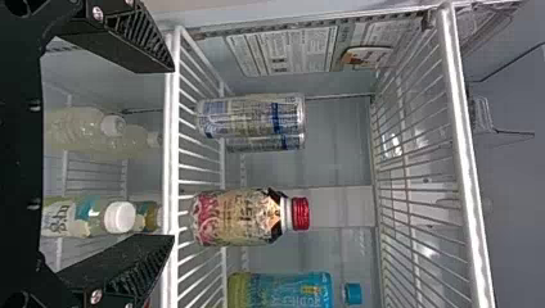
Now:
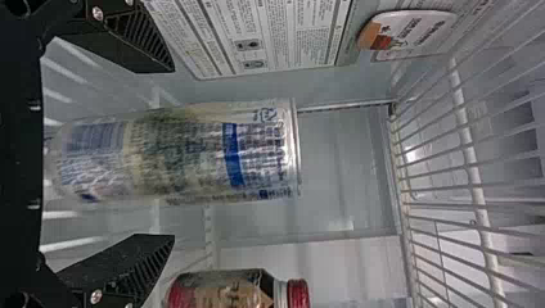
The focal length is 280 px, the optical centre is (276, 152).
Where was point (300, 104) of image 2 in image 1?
[308, 94]
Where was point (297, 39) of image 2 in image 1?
[307, 58]
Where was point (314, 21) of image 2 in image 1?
[316, 50]
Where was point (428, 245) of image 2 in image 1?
[386, 187]
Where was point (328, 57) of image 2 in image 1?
[325, 66]
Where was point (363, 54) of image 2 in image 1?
[346, 66]
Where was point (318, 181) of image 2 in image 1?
[319, 148]
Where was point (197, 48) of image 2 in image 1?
[250, 60]
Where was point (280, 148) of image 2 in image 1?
[296, 114]
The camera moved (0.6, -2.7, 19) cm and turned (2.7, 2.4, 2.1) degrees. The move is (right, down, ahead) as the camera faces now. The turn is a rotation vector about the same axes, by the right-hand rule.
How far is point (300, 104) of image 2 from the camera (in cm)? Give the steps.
In image 1: (308, 94)
Lens distortion: small
Without the rotation = (308, 94) rotated by (-2.7, -2.4, -2.1) degrees = (294, 107)
Disparity in x = 294 - 300 = -6 px, too small to triangulate
Depth: about 38.9 cm
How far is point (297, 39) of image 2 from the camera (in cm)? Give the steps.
In image 1: (307, 58)
Lens distortion: small
Without the rotation = (307, 58) rotated by (-2.7, -2.4, -2.1) degrees = (292, 72)
Disparity in y = 72 - 39 = 33 px
Pixels from centre = 72 - 152 = -80 px
Depth = (focal length * move down - pixels from centre * move ahead) / disparity = (280 * (-2.7) - (-80) * 19) / 33 = (-756 - (-1520)) / 33 = 764 / 33 = 23.2 cm
